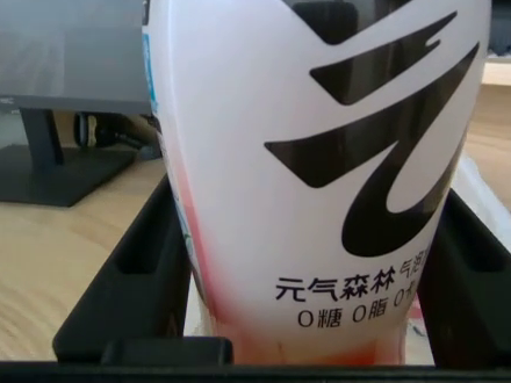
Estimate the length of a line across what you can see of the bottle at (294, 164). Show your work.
Physical span ≈ 5.6 cm
Opposite edges: (165, 164), (456, 164)
Apparent span = 456 − 165 = 291 px
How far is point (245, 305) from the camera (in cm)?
7.9
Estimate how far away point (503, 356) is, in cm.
6.3
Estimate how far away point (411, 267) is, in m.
0.081
